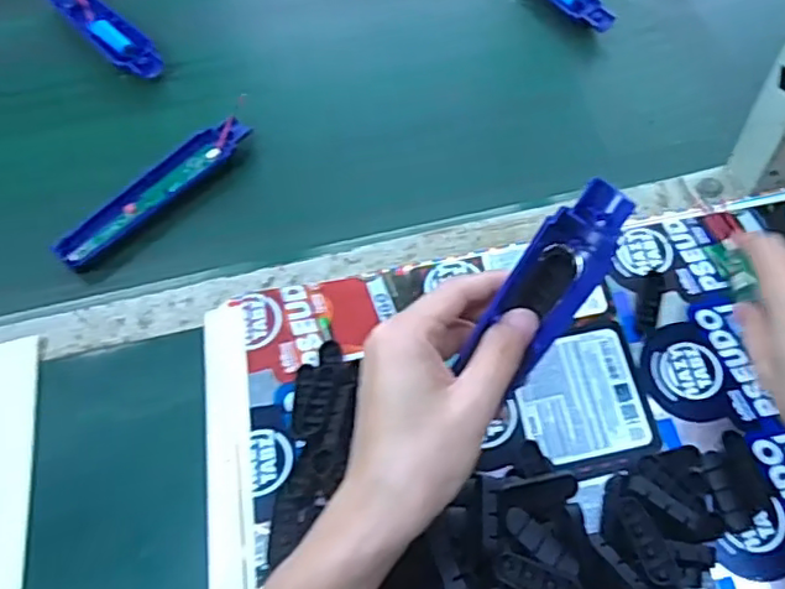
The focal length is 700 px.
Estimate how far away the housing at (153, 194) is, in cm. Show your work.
Endpoints: (62, 262), (244, 125)
Real span ≈ 18.3 cm
Span in the image = √((244 - 62)² + (262 - 125)²) = 228 px
Depth = focal length · real span / span in the image = 700 · 18.3 / 228 = 56.2 cm
